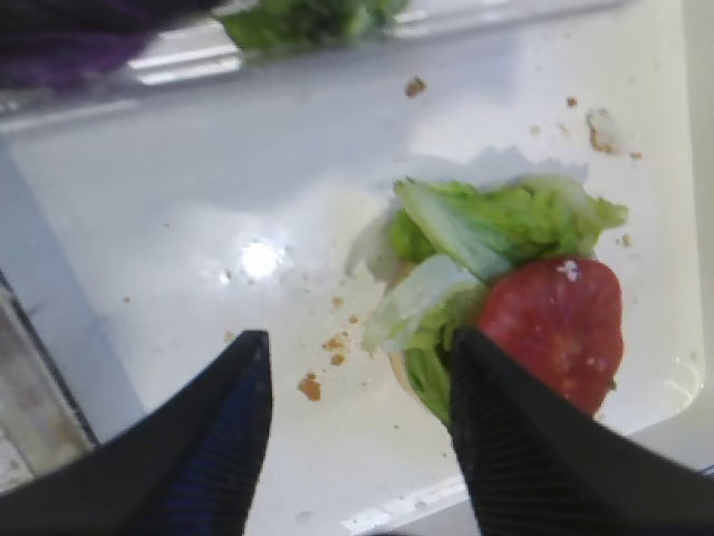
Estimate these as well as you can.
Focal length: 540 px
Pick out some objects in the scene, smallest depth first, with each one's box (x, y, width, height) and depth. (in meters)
1. purple vegetable: [0, 0, 221, 88]; 0.152 m
2. red tomato slice: [473, 257, 151, 158]; 0.177 m
3. green lettuce leaf: [390, 175, 237, 108]; 0.181 m
4. green lettuce leaf: [363, 255, 120, 97]; 0.183 m
5. brown crumb: [405, 76, 22, 22]; 0.187 m
6. green lettuce leaf: [403, 285, 83, 142]; 0.188 m
7. brown crumb: [321, 335, 24, 17]; 0.212 m
8. brown crumb: [298, 372, 23, 30]; 0.216 m

